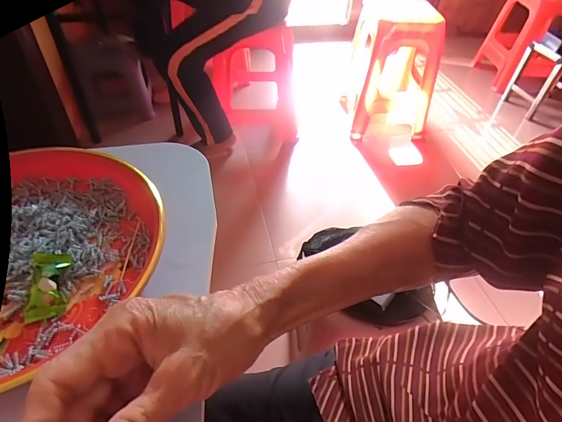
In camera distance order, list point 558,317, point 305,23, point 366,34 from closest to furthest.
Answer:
point 558,317, point 366,34, point 305,23

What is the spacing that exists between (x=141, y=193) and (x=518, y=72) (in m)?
2.307

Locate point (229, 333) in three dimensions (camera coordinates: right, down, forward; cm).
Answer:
(-2.8, 6.5, 19.4)

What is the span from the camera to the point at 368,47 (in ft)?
6.179

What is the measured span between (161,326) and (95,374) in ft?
0.122

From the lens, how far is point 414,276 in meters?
0.290

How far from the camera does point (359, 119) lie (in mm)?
1659

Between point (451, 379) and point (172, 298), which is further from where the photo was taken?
point (451, 379)

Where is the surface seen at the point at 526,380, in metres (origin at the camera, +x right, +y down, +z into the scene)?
(0.159, 0.110, 0.238)

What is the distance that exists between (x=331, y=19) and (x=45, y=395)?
279.2 cm

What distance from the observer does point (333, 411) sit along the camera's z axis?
1.246 feet

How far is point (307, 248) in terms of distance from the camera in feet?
2.687

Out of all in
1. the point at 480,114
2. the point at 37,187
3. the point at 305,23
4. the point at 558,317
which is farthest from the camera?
the point at 305,23

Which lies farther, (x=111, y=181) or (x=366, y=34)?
(x=366, y=34)

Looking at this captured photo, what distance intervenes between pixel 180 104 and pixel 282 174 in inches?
22.42

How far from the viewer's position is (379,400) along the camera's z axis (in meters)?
0.364

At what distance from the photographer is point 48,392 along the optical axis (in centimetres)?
16.5

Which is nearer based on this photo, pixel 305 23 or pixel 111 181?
pixel 111 181

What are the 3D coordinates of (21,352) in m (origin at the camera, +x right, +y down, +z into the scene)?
(-0.170, 0.093, 0.240)

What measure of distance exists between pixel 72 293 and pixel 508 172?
33.7cm

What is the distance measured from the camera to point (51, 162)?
0.344m

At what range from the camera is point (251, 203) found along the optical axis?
1.674 m

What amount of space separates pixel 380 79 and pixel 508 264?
1.488 meters
